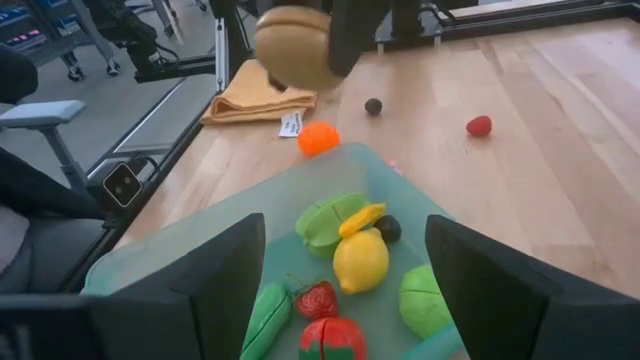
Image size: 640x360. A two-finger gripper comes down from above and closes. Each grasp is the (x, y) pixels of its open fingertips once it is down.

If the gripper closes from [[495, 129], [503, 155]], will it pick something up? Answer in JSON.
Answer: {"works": false, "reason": "finger_hits_object"}

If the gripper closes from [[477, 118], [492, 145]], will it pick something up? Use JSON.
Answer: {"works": true}

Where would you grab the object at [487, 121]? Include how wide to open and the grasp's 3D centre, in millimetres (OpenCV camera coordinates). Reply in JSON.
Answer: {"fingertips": [[451, 137], [504, 123]], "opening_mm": 68, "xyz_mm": [192, -56, 387]}

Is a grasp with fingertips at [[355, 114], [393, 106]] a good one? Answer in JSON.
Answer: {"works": true}

